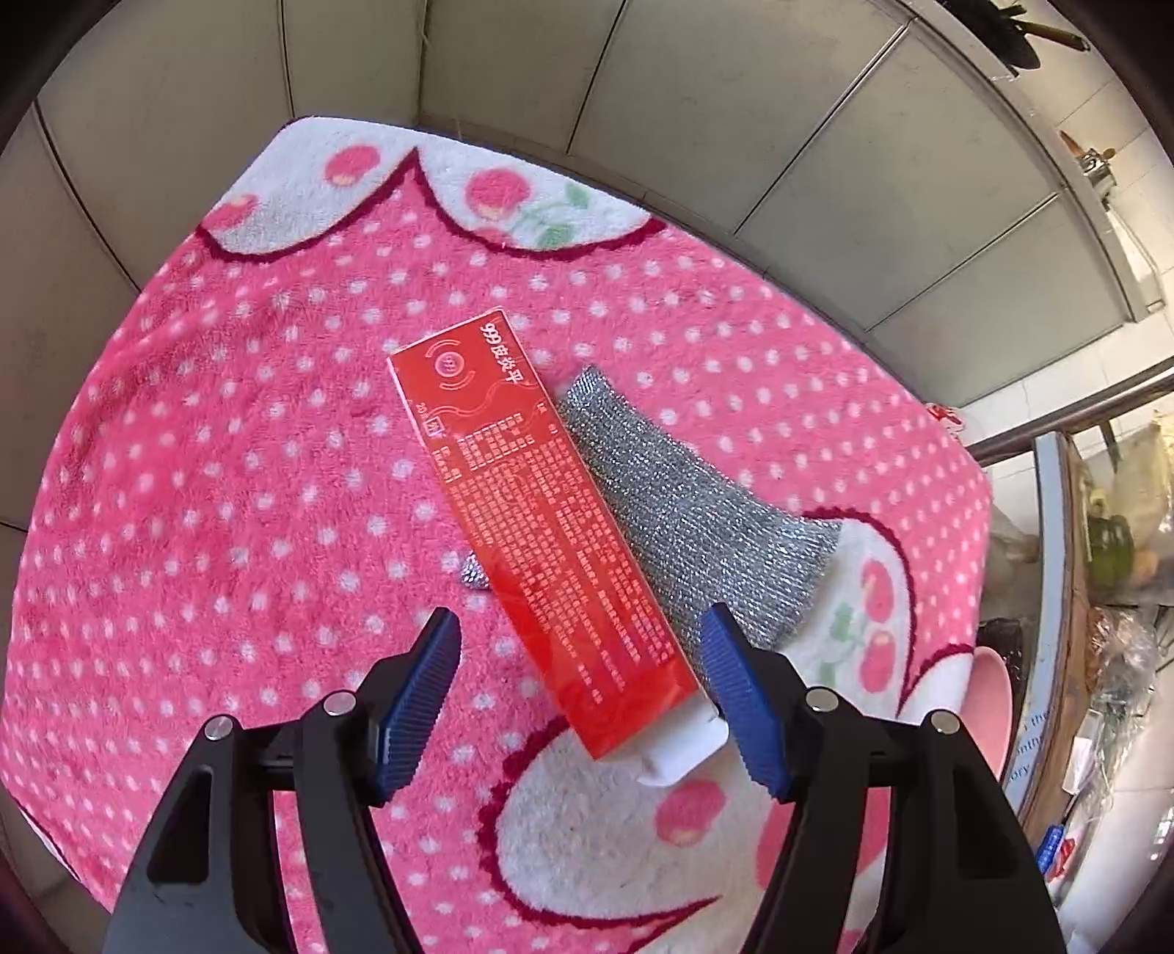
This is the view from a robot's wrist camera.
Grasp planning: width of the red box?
3.8 cm
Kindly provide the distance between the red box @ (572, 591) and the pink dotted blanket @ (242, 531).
11.7 cm
